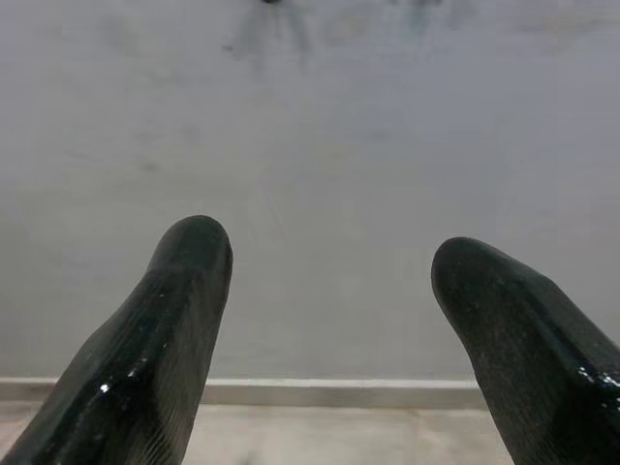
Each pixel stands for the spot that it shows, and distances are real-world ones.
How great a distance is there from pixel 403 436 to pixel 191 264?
90.4 cm

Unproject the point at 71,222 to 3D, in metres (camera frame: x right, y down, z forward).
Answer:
(-0.483, -0.023, 0.777)

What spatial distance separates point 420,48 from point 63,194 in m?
0.708

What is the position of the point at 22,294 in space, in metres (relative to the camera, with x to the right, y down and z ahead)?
(-0.616, 0.127, 0.826)

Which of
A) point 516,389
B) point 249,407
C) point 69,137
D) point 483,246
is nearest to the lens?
point 516,389

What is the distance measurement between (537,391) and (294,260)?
697mm

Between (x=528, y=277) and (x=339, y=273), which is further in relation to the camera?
(x=339, y=273)

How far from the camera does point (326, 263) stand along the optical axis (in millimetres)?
756

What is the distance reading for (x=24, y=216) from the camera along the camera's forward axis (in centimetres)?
78.0

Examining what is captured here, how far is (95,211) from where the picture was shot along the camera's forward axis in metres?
0.772

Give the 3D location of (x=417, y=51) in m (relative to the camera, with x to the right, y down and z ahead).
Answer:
(0.144, -0.254, 0.547)

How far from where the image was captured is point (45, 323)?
0.857 metres

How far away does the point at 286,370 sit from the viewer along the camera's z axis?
88.1 cm

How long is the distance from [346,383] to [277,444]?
19.5cm

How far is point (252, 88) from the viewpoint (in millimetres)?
589

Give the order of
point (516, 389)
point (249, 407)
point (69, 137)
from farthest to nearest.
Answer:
point (249, 407) > point (69, 137) > point (516, 389)

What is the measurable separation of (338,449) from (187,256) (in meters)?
0.878

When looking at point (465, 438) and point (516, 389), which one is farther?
point (465, 438)

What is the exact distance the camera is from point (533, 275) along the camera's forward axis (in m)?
0.076

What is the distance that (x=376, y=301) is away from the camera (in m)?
0.778

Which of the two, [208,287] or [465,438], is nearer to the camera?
[208,287]

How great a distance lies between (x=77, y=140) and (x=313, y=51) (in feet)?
1.671

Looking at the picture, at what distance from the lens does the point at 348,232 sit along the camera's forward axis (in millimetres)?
732
